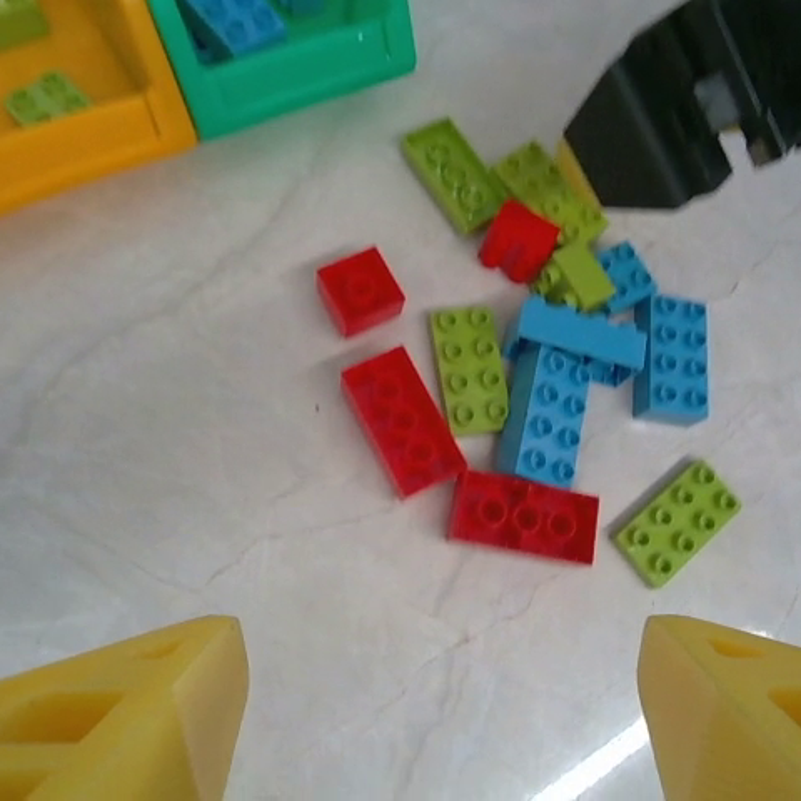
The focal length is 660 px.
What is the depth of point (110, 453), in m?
0.289
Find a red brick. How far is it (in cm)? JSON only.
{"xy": [523, 514], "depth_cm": 29.2}
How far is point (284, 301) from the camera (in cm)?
32.3
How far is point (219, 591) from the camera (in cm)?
28.0
